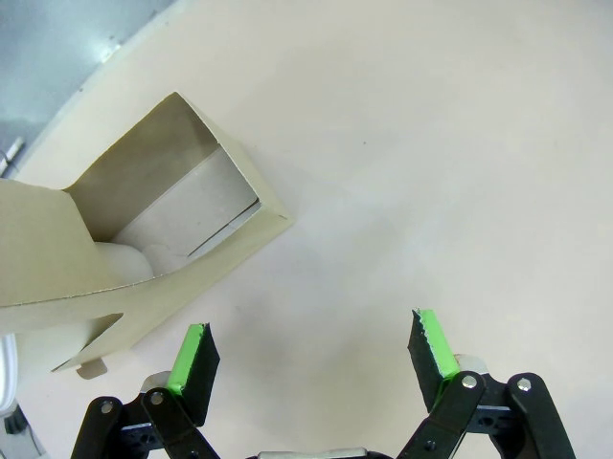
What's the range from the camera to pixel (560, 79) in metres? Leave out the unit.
0.23
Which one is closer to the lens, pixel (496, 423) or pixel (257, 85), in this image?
pixel (496, 423)
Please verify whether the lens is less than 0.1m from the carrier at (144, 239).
no
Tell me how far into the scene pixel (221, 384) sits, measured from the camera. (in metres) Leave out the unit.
0.24
